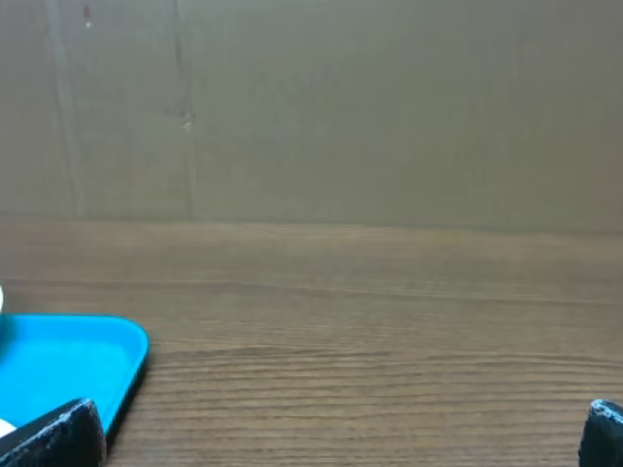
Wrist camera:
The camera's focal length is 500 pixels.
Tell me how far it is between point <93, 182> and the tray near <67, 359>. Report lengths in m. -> About 0.306 m
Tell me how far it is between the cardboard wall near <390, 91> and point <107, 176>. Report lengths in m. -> About 0.360 m
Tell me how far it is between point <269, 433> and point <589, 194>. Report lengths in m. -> About 0.495 m
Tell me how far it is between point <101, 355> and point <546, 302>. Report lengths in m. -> About 0.399 m
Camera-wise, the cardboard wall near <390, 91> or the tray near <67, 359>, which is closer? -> The tray
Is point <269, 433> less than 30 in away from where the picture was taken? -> Yes
